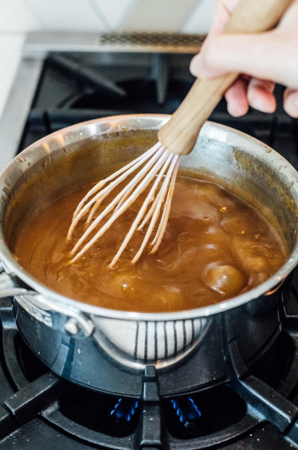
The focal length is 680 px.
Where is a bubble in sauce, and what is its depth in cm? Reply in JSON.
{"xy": [224, 279], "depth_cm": 45.3}
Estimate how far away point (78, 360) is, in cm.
40.1
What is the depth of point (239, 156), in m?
0.517
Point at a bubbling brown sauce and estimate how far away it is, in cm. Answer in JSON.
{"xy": [169, 275], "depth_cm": 46.3}
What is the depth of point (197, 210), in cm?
52.7
